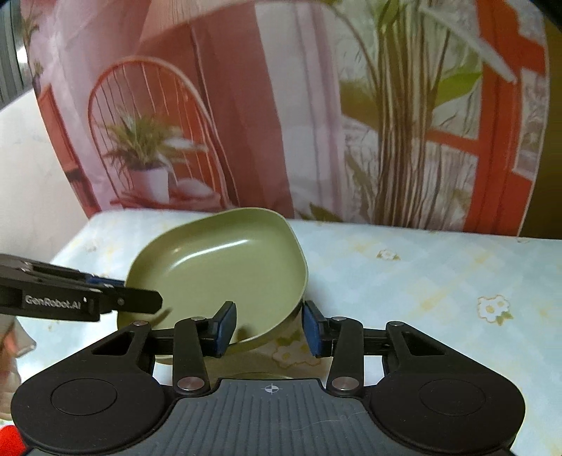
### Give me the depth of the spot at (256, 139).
About 390 millimeters.

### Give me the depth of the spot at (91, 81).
About 408 millimeters.

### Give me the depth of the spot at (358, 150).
About 336 millimeters.

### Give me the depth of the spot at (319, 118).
About 328 millimeters.

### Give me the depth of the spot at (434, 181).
About 306 millimeters.

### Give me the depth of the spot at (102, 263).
About 381 millimeters.

